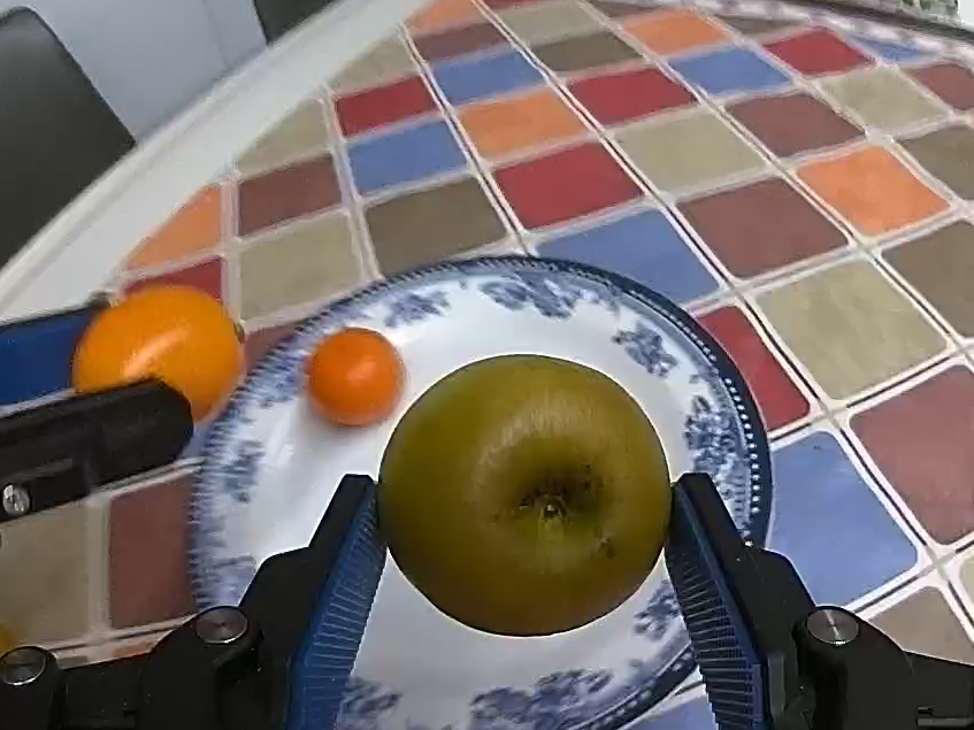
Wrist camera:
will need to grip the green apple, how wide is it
4.6 cm.
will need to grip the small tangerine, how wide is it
4.0 cm.
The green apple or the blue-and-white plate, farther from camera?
The blue-and-white plate.
